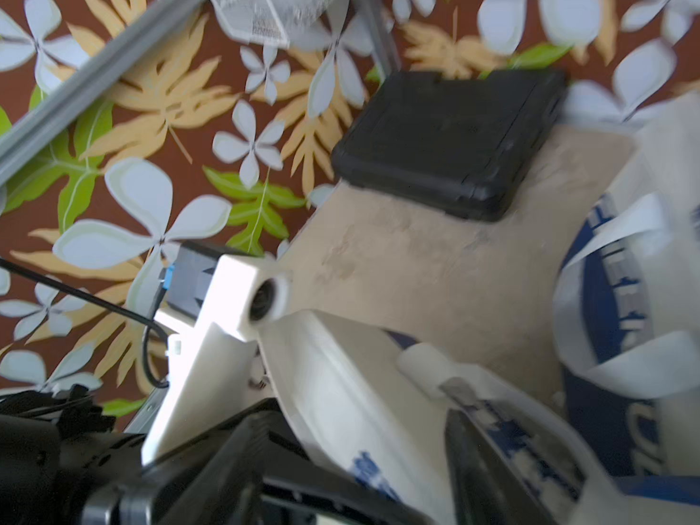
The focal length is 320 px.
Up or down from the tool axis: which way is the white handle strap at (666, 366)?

down

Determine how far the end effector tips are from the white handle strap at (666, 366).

about 18.3 centimetres

